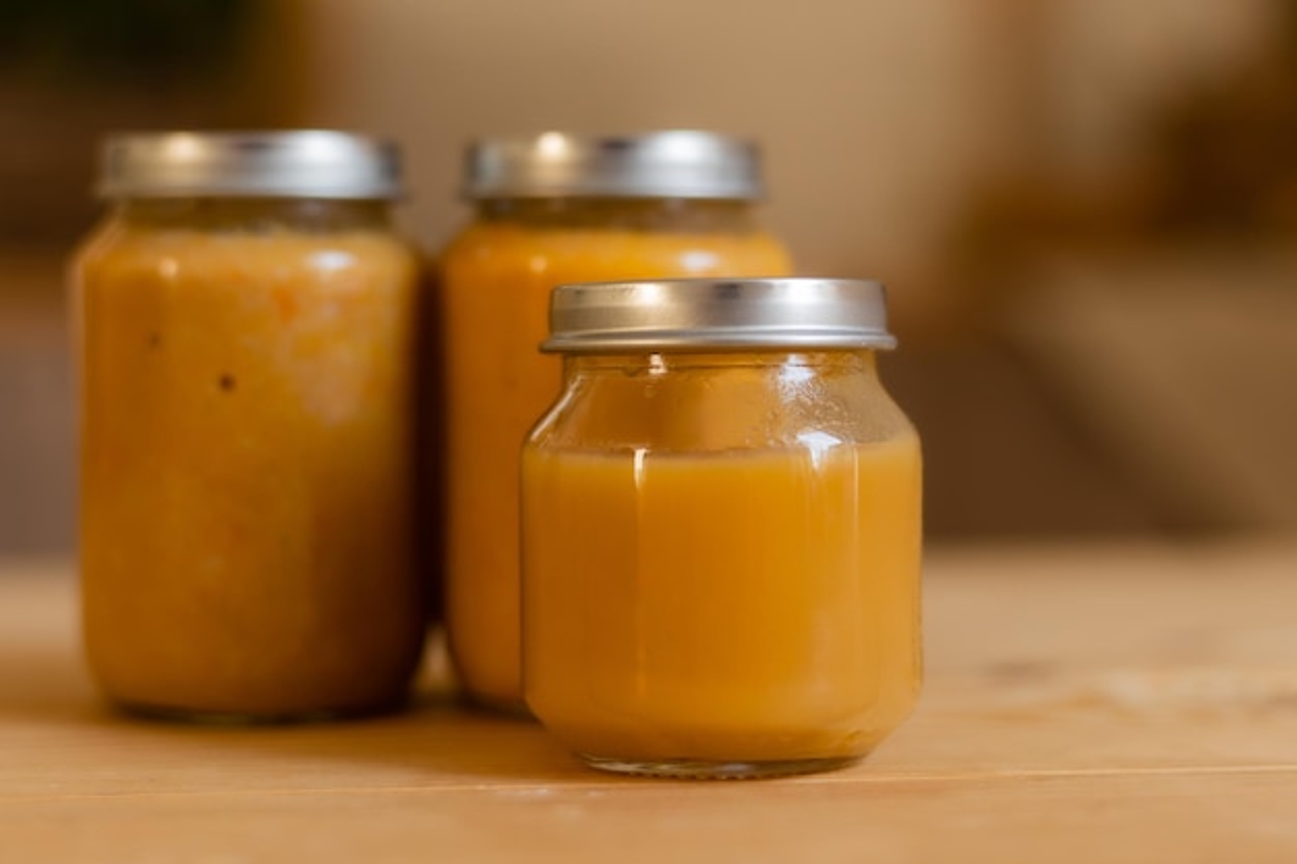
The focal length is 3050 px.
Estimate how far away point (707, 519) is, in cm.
47.2
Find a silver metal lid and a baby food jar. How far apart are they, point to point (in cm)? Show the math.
Silver metal lid: pixel (715, 315), depth ≈ 47.8 cm
Baby food jar: pixel (247, 427), depth ≈ 53.4 cm
Difference across the image ≈ 8.2 cm
Depth difference = 53.4 − 47.8 = 5.6 cm
Total distance = √(difference across the image² + depth difference²) = √(8.2² + 5.6²) = 9.9 cm
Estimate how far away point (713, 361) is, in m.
0.483
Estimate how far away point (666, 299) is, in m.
0.480
